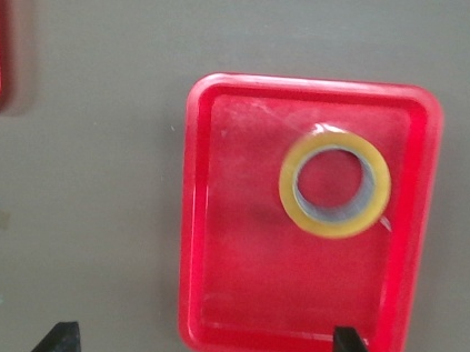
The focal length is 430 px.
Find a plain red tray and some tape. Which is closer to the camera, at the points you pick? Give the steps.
Plain red tray: at (269, 288), depth ≈ 52.3 cm
Tape: at (342, 221), depth ≈ 45.6 cm
Depths: 45.6 < 52.3
Closer: tape
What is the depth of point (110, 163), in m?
0.511
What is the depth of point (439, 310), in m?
0.509
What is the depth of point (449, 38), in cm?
44.5
